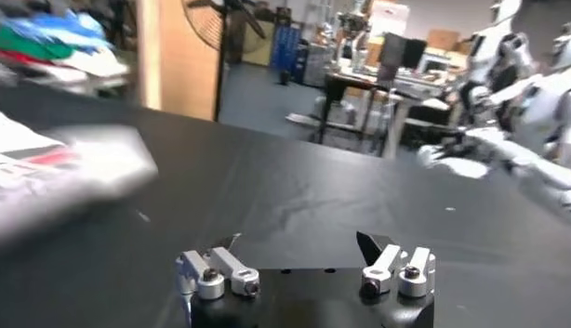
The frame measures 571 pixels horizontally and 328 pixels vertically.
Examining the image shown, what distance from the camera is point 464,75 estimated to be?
8.390ft

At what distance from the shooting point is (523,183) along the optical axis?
1437mm

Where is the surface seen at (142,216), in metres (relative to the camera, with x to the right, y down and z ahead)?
(-0.159, 0.058, 0.339)

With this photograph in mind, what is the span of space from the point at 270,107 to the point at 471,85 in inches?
92.97

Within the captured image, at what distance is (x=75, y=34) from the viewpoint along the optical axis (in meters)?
0.933

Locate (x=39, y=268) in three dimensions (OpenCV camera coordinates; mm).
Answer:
(-206, 87, 254)

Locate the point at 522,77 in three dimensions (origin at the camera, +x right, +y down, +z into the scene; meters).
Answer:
(1.741, -0.635, 2.233)

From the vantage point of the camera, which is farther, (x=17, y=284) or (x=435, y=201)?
(x=435, y=201)

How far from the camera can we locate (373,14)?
6.200 metres

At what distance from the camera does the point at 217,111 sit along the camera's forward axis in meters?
1.546

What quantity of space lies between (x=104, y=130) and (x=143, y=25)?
663mm

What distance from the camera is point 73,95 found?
654 millimetres

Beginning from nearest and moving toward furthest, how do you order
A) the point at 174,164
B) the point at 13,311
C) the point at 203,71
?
1. the point at 13,311
2. the point at 174,164
3. the point at 203,71

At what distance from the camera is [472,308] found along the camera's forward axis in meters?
0.296

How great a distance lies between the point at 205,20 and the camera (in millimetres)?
1610

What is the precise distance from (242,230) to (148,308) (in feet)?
0.419

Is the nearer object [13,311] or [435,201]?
[13,311]

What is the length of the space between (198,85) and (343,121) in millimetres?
2273

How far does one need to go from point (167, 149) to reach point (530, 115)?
1.724 m

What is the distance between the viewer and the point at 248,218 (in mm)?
367

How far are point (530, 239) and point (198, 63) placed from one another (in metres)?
1.855

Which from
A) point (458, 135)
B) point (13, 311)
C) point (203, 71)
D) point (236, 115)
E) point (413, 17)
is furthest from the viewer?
point (413, 17)

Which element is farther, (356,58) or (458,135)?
(356,58)
